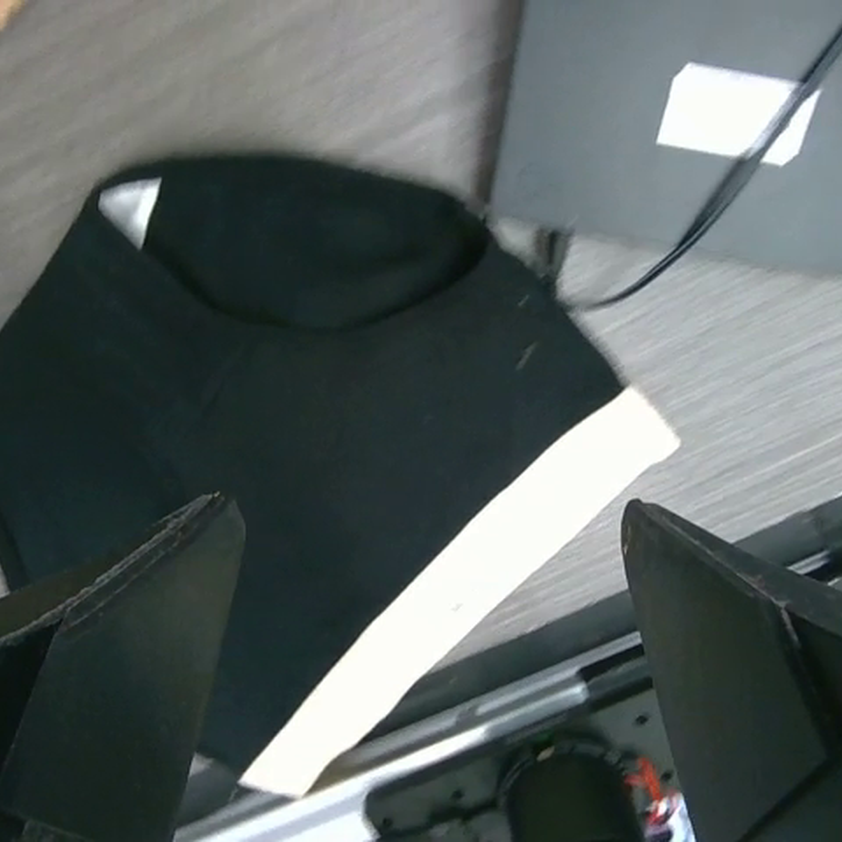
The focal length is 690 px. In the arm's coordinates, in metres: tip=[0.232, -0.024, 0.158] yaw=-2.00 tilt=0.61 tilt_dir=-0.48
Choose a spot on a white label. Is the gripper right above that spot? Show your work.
White label: pixel (720, 109)
Spot straight below the gripper: (417, 378)
Error right in the picture ≈ 0.102 m
Error up in the picture ≈ 0.099 m
Picture right, in the arm's axes = (cos(yaw), sin(yaw)) = (cos(-2.00), sin(-2.00)) = (-0.416, -0.909)
Picture up, in the arm's axes = (-sin(yaw), cos(yaw)) = (0.909, -0.416)
Move = error right × picture right + error up × picture up = 0.102 × (-0.416, -0.909) + 0.099 × (0.909, -0.416) = (0.048, -0.134) m
New position = tip + move = (0.232, -0.024) + (0.048, -0.134) = (0.280, -0.158) m
Length of the move = √(0.048² + (-0.134)²) = 0.142 m
Lined up (within 0.02 m)? 0.142 ≥ 0.02, so no
